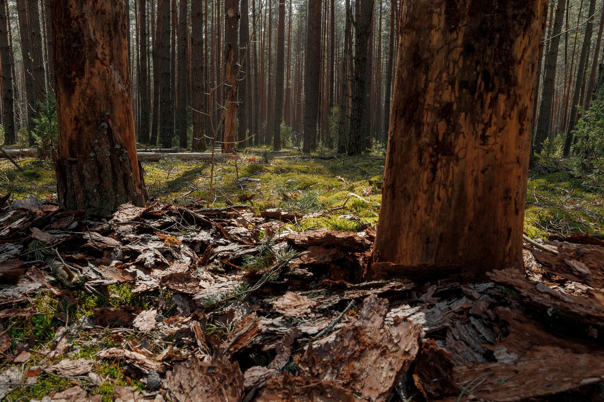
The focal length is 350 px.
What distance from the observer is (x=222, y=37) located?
20.4 metres

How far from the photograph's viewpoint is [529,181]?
20.3ft

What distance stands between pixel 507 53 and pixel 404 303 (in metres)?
1.37

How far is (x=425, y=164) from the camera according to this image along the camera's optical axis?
1899mm

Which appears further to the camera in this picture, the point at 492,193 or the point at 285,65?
the point at 285,65

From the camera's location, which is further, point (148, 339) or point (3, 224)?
point (3, 224)

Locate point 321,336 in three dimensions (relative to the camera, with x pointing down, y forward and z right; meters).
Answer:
(0.66, 1.70, 0.09)

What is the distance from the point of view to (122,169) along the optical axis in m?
3.42

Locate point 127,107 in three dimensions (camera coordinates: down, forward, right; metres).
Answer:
(-0.93, 3.47, -1.74)

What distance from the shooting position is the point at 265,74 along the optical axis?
1328 inches

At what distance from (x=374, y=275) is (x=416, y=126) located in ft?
3.05

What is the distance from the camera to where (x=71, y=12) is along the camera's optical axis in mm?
3131

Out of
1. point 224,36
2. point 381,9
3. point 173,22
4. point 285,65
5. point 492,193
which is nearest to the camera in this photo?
point 492,193

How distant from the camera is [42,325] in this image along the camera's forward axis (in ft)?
6.17

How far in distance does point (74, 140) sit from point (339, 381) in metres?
3.23

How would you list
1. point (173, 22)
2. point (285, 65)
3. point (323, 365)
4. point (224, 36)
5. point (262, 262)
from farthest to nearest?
point (285, 65) → point (173, 22) → point (224, 36) → point (262, 262) → point (323, 365)

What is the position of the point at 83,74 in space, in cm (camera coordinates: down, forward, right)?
(-117, 320, -201)

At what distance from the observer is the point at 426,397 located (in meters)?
1.32

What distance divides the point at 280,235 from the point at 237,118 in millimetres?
7612

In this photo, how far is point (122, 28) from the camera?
11.1 feet

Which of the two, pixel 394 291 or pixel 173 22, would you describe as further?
pixel 173 22

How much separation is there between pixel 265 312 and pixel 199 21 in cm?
1061

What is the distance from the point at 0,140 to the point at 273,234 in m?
16.0
